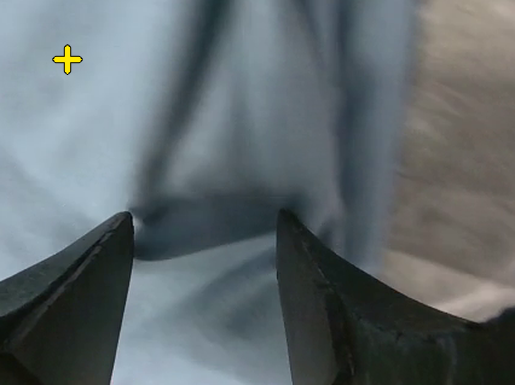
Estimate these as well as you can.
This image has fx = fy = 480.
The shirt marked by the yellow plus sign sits seven centimetres from the gripper's fingertips.
